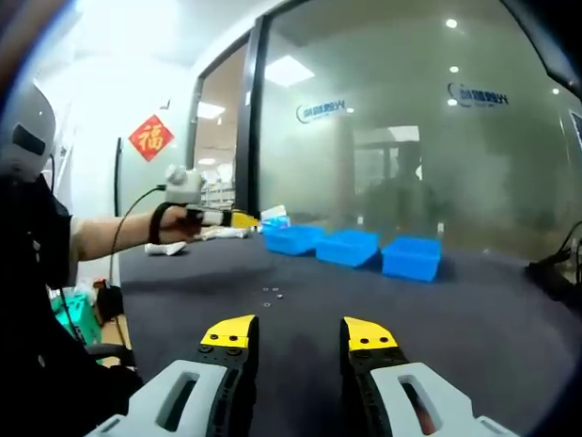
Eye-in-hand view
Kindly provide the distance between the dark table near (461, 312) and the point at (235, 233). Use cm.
around 73.8 cm
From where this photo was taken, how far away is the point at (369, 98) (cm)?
around 60.4 cm
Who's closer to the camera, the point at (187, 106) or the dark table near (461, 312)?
the dark table near (461, 312)
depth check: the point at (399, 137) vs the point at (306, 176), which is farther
the point at (306, 176)
